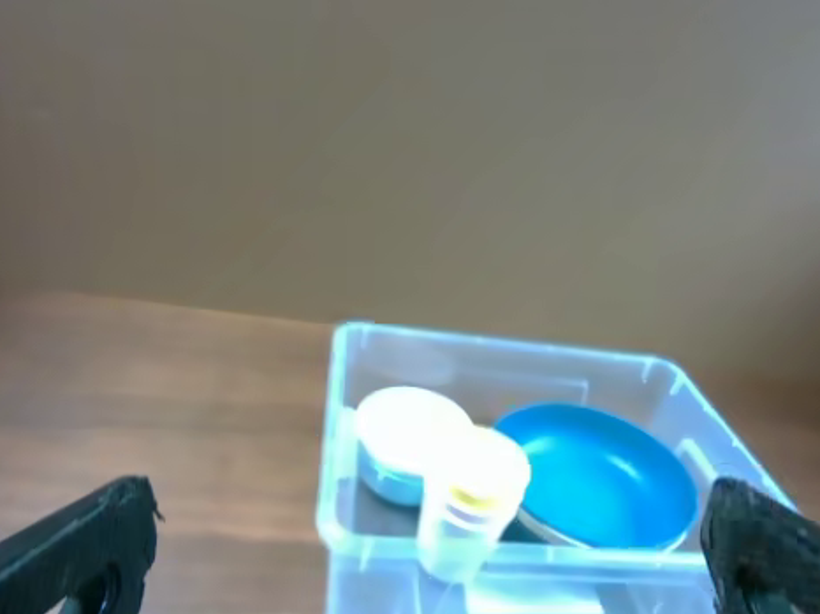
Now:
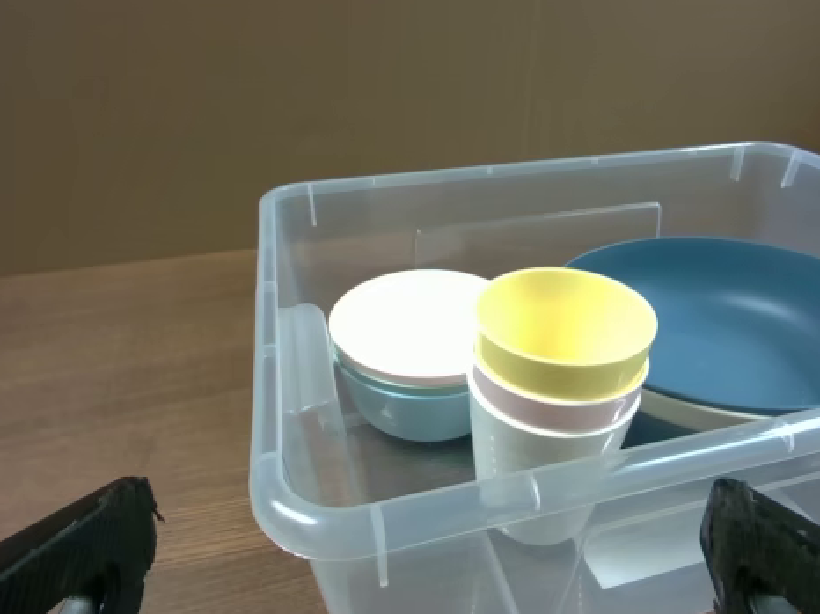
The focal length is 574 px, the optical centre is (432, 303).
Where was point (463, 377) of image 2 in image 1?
[422, 477]
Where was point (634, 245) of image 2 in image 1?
[564, 407]
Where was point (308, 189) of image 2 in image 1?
[364, 327]
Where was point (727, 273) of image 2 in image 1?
[617, 442]
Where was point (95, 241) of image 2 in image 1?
[204, 292]
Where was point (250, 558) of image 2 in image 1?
[283, 544]
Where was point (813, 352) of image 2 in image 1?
[647, 511]
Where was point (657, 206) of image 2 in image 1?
[585, 386]
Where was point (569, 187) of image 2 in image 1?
[528, 361]
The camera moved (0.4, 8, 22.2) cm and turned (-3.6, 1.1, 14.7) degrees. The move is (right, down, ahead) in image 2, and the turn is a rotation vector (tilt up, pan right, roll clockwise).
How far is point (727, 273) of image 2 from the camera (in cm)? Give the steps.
Match in image 1: (617, 442)
Lens distortion: small
With the camera's turn undone = (617, 442) rotated by (3.6, -1.1, -14.7) degrees = (627, 355)
Disparity in x = 627 − 727 = -100 px
Pixels from centre = 627 − 432 = 195 px
Depth = (focal length × move right − pixels from centre × move ahead) / disparity = (574 × 0.4 − 195 × 22.2) / (-100) = (229.6 − 4329) / (-100) = -4099.4 / (-100) = 41.0 cm
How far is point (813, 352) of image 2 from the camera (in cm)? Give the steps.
Match in image 1: (647, 511)
Lens distortion: small
With the camera's turn undone = (647, 511) rotated by (3.6, -1.1, -14.7) degrees = (671, 412)
Disparity in x = 671 − 813 = -142 px
Pixels from centre = 671 − 432 = 239 px
Depth = (focal length × move right − pixels from centre × move ahead) / disparity = (574 × 0.4 − 239 × 22.2) / (-142) = (229.6 − 5305.8) / (-142) = -5076.2 / (-142) = 35.7 cm
